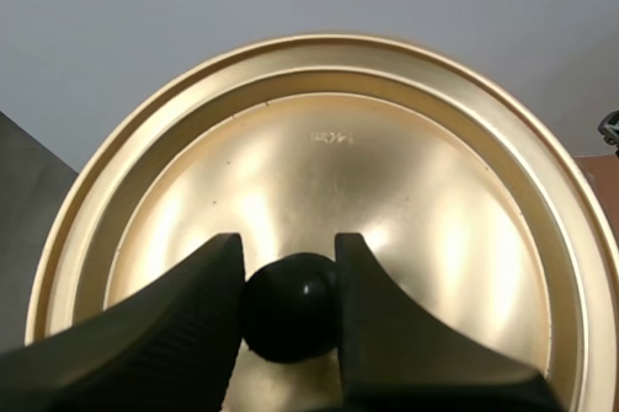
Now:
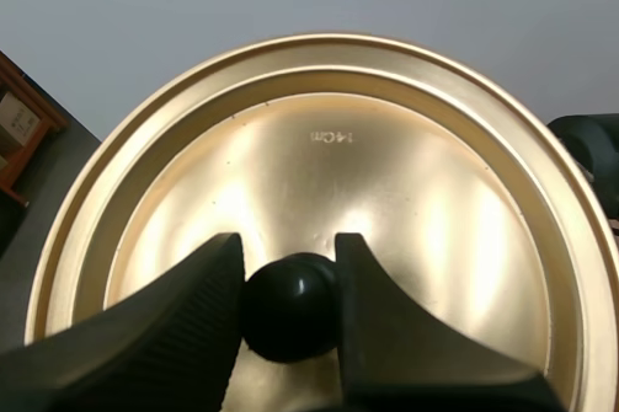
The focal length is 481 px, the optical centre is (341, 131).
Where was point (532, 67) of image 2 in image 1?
[483, 55]
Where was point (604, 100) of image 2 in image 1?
[553, 92]
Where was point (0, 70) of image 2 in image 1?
out of view
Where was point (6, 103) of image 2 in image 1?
out of view
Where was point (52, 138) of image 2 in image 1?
out of view
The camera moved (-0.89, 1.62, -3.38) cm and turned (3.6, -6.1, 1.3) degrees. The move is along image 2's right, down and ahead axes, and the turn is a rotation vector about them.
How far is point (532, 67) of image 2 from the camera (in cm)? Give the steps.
Same point in image 1: (483, 55)
Lens distortion: small
Corrected for the turn = (483, 55) rotated by (-3.6, 6.1, -1.3) degrees = (538, 80)
Parallax in y = 80 - 67 = 13 px
Pixels from centre = 80 - 131 = -51 px
Depth = (focal length * move down - pixels from centre * move ahead) / parallax = (481 * 1.62 - (-51) * (-3.38)) / 13 = (779.22 - 172.38) / 13 = 606.84 / 13 = 46.7 cm
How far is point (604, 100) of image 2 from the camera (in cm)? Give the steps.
Same point in image 1: (553, 92)
Lens distortion: small
Corrected for the turn = (553, 92) rotated by (-3.6, 6.1, -1.3) degrees = (616, 115)
Parallax in y = 115 - 100 = 15 px
Pixels from centre = 115 - 131 = -16 px
Depth = (focal length * move down - pixels from centre * move ahead) / parallax = (481 * 1.62 - (-16) * (-3.38)) / 15 = (779.22 - 54.08) / 15 = 725.14 / 15 = 48.3 cm
